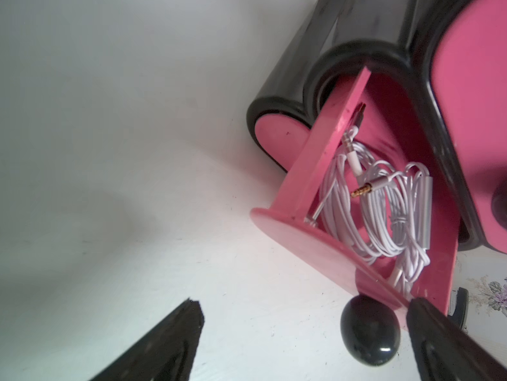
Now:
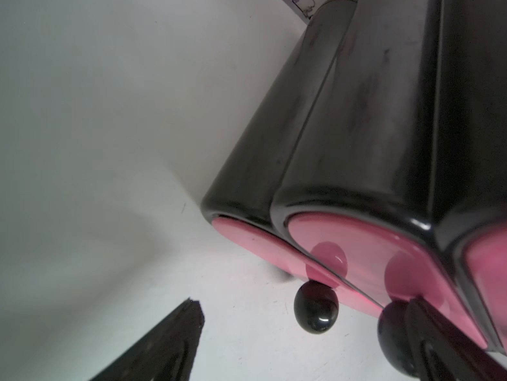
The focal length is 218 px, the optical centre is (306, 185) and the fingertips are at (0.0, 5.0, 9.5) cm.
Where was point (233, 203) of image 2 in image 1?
[275, 97]
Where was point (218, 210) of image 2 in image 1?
[263, 108]
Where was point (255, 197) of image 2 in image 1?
[294, 93]
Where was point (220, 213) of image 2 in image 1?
[264, 109]
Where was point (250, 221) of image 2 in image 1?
[289, 110]
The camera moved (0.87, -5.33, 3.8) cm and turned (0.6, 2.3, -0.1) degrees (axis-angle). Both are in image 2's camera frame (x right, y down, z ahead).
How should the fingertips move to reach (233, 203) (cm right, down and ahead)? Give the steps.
In image 1: (275, 97)
Lens distortion: small, but non-square pixels can throw off triangulation
Depth by eye ≈ 9.0 cm
Right of the camera = (x − centre x) × depth ÷ focal length = (233 − 306) × 9.0 ÷ 218 = -3.0 cm
Down from the camera = (y − centre y) × depth ÷ focal length = (203 − 185) × 9.0 ÷ 218 = 0.7 cm
Offset = (right, down, depth) − fingertips = (-3.0, 0.7, 9.0) − (0.0, 5.0, 9.5) = (-3.0, -4.3, -0.5) cm
Is that point where the fingertips would close? no
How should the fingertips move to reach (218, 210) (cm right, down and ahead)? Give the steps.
In image 1: (263, 108)
Lens distortion: small
Corrected for the turn = (263, 108) rotated by (-0.6, -2.3, 0.1) degrees = (254, 110)
Disparity in y = 110 − 210 = -100 px
Pixels from centre = 110 − 185 = -75 px
Depth = (focal length × move down − pixels from centre × move ahead) ÷ disparity = (218 × (-5.33) − (-75) × 3.8) ÷ (-100) = (-1161.94 − (-285)) ÷ (-100) = -876.94 ÷ (-100) = 8.8 cm
Right of the camera = (x − centre x) × depth ÷ focal length = (218 − 306) × 8.8 ÷ 218 = -3.6 cm
Down from the camera = (y − centre y) × depth ÷ focal length = (210 − 185) × 8.8 ÷ 218 = 1.0 cm
Offset = (right, down, depth) − fingertips = (-3.6, 1.0, 8.8) − (0.0, 5.0, 9.5) = (-3.6, -4.0, -0.7) cm
Is that point where the fingertips would close? no
